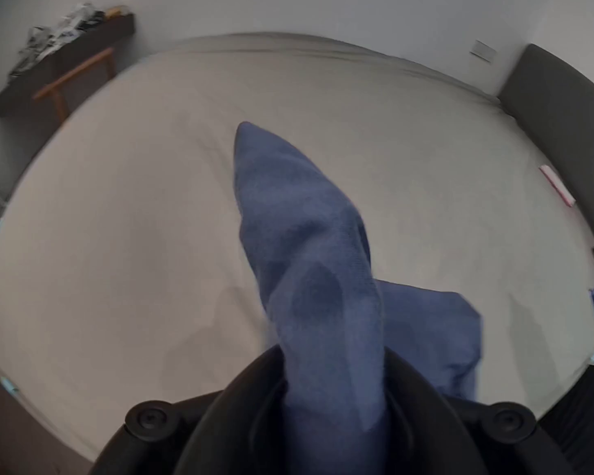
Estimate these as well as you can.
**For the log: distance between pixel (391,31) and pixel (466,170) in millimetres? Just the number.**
971

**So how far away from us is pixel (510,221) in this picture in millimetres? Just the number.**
364

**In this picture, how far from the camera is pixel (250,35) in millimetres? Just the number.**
850

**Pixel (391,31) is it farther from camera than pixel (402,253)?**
yep

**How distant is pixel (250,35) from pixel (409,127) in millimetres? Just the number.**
967

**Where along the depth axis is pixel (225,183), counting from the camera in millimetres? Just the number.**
343

